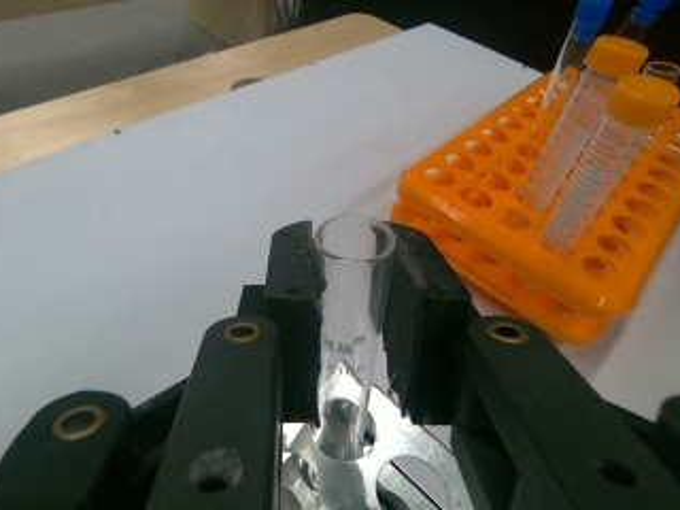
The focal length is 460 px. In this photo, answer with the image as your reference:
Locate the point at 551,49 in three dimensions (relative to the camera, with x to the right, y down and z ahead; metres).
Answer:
(0.456, -0.446, 1.041)

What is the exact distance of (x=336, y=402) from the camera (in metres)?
0.099

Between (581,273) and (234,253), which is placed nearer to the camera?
(581,273)

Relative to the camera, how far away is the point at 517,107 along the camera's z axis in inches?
13.19

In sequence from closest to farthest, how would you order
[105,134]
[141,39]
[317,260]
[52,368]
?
[317,260] → [52,368] → [105,134] → [141,39]

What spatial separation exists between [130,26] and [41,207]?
6.291ft

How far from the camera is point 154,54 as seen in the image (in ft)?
5.963

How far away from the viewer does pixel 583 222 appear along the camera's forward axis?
21.6cm

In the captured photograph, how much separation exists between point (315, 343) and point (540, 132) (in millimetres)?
280

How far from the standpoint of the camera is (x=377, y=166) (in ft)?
1.112

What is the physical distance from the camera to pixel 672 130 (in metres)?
0.337

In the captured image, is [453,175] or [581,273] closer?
[581,273]

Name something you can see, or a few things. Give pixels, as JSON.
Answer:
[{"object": "glass tube", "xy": [349, 309]}]

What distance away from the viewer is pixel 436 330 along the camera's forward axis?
8.3 centimetres

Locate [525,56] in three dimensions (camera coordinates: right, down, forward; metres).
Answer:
(0.420, -0.452, 1.085)

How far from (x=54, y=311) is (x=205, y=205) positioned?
0.351 feet

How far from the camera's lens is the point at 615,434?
0.187 feet

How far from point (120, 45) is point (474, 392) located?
2.137 metres
